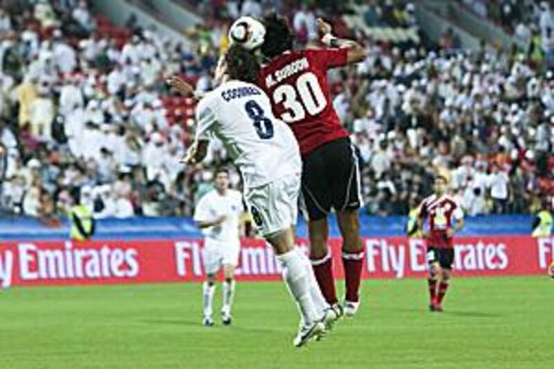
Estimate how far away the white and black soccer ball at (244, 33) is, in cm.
1646.9
